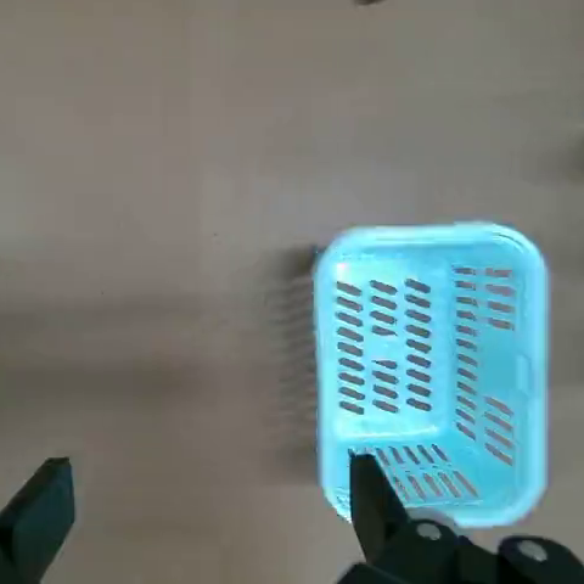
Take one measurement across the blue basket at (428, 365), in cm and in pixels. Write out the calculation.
Real size ≈ 20.5 cm
Edges: (317, 384), (548, 378)
Size in pixels = √((548 - 317)² + (384 - 378)²) = 231 px
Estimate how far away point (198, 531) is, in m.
0.580
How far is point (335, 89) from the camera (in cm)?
54.0
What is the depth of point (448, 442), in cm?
54.2
